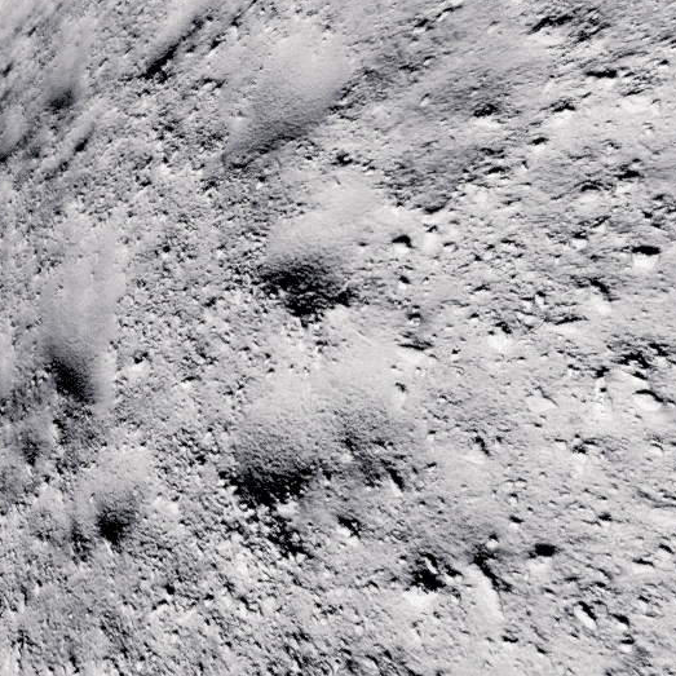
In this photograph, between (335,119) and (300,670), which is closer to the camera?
(300,670)

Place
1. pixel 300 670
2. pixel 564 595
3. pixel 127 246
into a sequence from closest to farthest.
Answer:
pixel 564 595
pixel 300 670
pixel 127 246

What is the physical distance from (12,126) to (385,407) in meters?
7.60

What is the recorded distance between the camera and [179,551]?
2.34 metres

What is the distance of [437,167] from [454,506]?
5.03ft

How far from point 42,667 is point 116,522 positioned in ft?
3.72

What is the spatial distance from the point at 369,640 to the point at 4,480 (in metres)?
3.54

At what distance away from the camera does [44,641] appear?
276 centimetres

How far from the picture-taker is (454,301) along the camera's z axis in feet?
6.01

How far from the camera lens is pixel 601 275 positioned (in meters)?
1.57

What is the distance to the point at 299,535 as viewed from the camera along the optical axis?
1.97m

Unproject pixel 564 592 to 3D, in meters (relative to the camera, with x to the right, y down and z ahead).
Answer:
(0.75, 0.85, 1.42)

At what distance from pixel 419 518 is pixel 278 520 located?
732mm

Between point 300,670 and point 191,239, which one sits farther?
point 191,239

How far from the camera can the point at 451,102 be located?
206 cm

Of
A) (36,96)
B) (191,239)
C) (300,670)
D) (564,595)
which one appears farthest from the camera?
(36,96)

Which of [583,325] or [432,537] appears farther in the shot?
[432,537]

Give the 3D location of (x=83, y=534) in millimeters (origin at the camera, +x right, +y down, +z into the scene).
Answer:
(-1783, 1371, 2825)

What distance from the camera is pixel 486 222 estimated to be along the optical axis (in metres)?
1.84

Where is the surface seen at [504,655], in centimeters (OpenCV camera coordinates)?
(57, 110, 146)

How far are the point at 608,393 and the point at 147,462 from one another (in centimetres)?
254

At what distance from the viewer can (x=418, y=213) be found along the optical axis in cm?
202

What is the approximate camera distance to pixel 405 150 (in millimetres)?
2142
